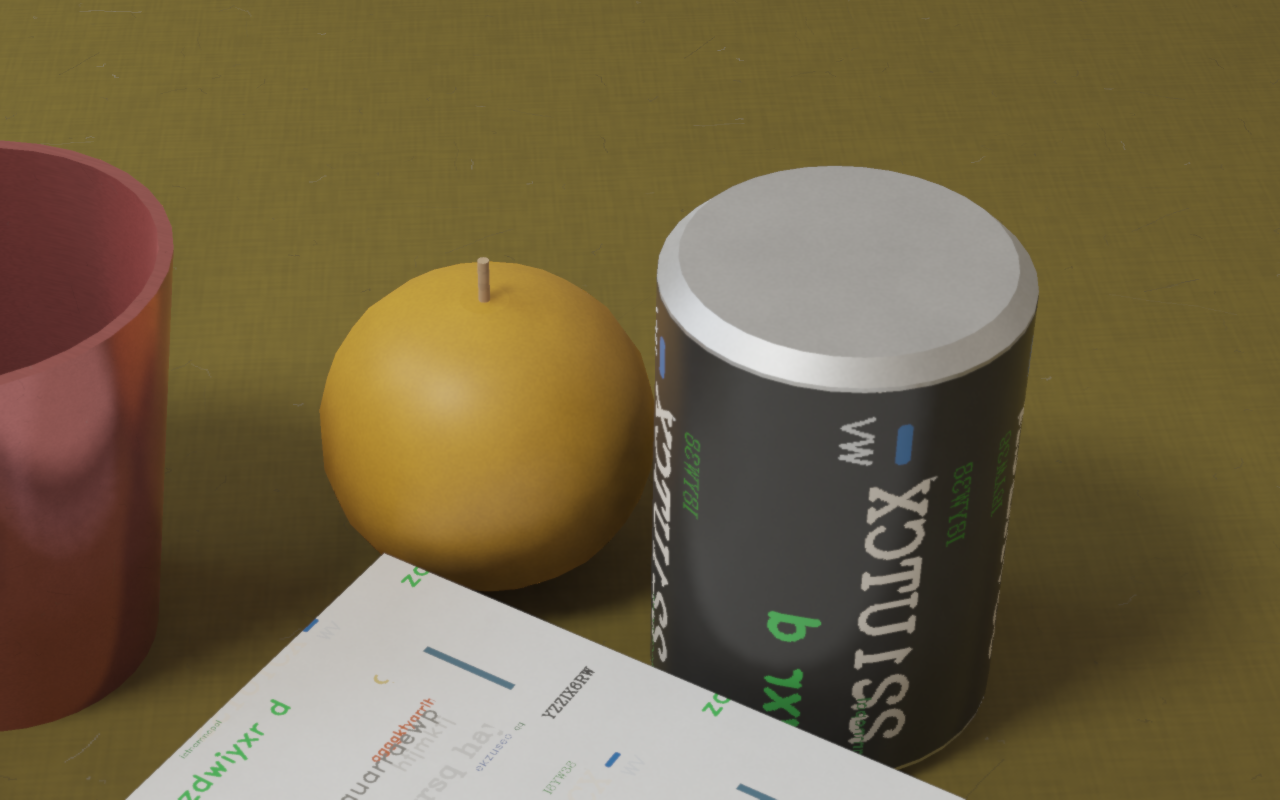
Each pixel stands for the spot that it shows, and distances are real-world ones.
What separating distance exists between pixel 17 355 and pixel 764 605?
0.597 feet

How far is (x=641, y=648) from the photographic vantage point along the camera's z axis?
0.549 meters

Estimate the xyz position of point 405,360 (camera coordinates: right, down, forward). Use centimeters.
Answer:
(-5.0, -0.8, 52.6)

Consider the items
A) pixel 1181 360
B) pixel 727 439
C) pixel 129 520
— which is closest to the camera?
pixel 727 439

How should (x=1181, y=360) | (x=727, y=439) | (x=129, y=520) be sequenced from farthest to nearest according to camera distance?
(x=1181, y=360), (x=129, y=520), (x=727, y=439)

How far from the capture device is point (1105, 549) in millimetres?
578

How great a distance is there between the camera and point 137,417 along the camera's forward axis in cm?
49.5

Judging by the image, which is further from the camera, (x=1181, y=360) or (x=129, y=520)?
(x=1181, y=360)

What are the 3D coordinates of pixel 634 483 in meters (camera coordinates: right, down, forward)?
(-0.001, 0.018, 0.543)

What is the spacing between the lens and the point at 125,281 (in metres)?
0.526

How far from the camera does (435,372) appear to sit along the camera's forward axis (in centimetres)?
52.3

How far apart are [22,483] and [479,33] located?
0.328 metres

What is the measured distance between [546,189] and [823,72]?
0.107 m

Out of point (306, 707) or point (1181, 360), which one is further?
point (1181, 360)

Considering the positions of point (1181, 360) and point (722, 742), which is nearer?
point (722, 742)

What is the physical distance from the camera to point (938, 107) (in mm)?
738

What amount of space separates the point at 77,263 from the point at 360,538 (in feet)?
0.311

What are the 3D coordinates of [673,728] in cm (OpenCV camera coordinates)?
(0.7, 6.5, 49.1)

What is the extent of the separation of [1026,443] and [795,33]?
211 millimetres

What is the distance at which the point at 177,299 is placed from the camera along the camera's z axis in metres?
0.655

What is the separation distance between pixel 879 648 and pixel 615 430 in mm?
79

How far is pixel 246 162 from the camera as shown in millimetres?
709

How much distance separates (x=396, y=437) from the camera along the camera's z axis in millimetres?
523
